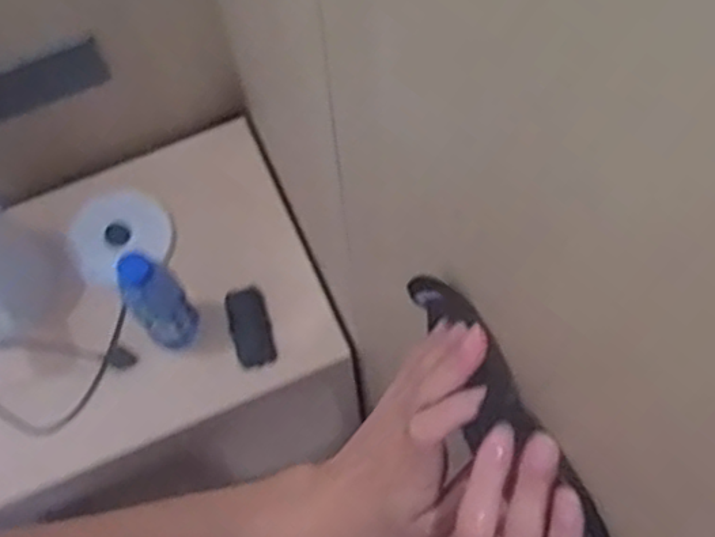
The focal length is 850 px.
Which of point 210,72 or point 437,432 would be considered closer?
point 437,432

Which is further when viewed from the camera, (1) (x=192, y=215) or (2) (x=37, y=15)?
(1) (x=192, y=215)

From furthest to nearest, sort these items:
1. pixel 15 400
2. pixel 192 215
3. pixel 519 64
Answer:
pixel 192 215, pixel 15 400, pixel 519 64

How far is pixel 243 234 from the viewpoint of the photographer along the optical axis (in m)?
1.091

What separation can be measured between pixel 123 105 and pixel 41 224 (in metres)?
0.202

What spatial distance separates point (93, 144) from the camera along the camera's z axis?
109.4 centimetres

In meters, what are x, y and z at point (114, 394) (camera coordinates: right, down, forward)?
(-0.292, 0.152, 1.012)

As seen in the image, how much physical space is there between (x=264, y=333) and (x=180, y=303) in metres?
0.138

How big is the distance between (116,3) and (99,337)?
400 millimetres

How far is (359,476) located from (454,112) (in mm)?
583

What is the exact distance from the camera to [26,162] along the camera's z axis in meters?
1.055

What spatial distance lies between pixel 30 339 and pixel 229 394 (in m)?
0.244

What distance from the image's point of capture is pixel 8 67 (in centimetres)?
94.6

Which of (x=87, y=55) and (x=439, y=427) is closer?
(x=439, y=427)

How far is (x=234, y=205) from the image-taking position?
1.105 meters

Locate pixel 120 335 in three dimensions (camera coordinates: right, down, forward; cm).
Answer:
(-28.7, 8.1, 102.1)

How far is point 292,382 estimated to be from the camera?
1.018m

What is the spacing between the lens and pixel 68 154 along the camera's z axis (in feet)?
3.552

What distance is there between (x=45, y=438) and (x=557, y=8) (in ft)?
2.450

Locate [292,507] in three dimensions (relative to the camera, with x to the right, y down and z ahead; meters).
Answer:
(-0.036, 0.133, 0.469)

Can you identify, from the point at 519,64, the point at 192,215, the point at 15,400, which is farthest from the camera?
the point at 192,215

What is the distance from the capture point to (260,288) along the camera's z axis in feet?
3.446

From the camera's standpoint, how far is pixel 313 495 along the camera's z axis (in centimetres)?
46.9
